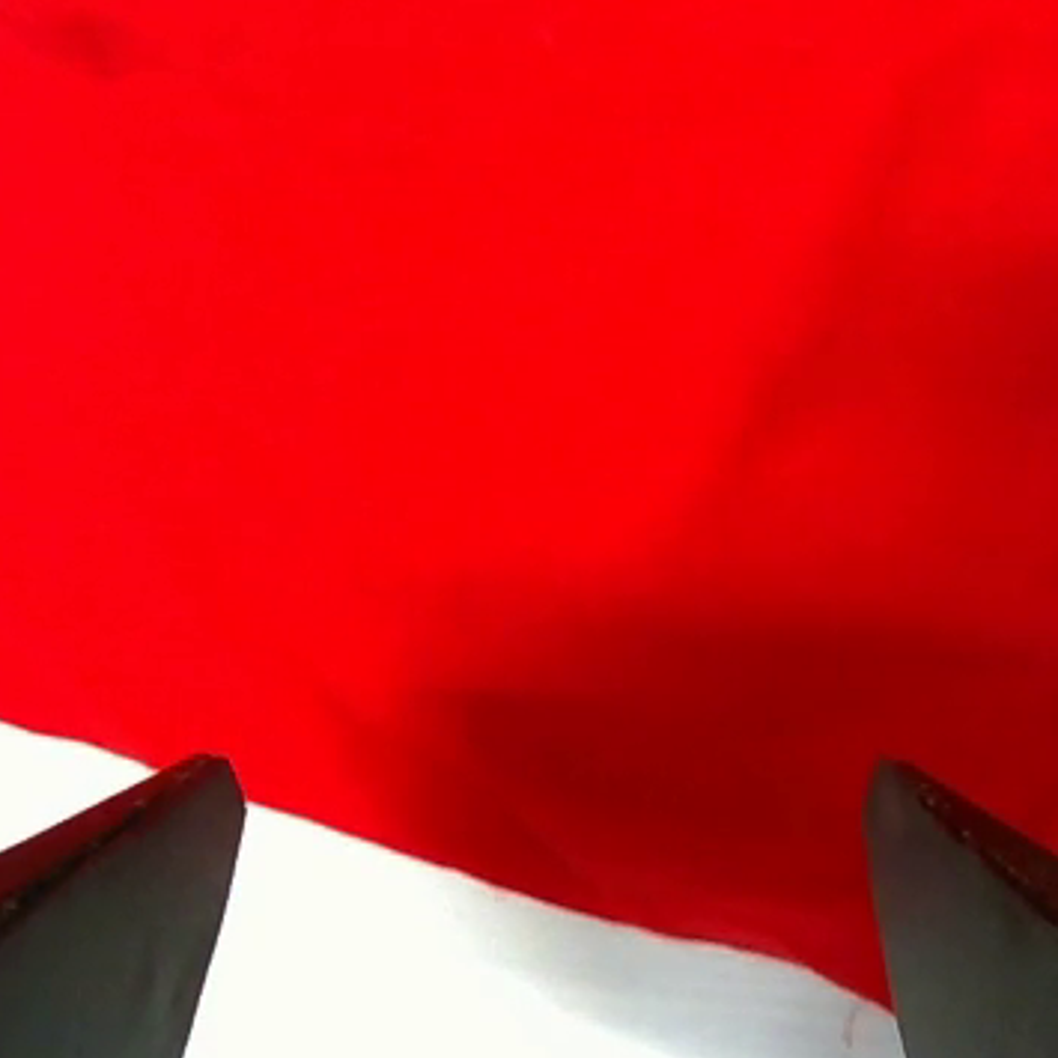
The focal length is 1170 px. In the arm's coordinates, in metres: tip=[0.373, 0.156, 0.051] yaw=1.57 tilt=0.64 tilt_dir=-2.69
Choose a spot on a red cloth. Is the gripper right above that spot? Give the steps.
Red cloth: pixel (555, 394)
Where the gripper would land: (632, 695)
Offset right in the picture ≈ -0.012 m
Offset up in the picture ≈ 0.046 m
Picture right, in the arm's axes = (cos(yaw), sin(yaw)) = (cos(1.57), sin(1.57)) = (0.001, 1.000)
Picture up, in the arm's axes = (-sin(yaw), cos(yaw)) = (-1.000, 0.001)
Move = offset right · picture right + offset up · picture up = -0.012 · (0.001, 1.000) + 0.046 · (-1.000, 0.001) = (-0.046, -0.012) m
Target = tip + move = (0.373, 0.156) + (-0.046, -0.012) = (0.327, 0.144) m
Length of the move = √((-0.046)² + (-0.012)²) = 0.048 m
Lined up (within 0.02 m)? 0.048 ≥ 0.02, so no
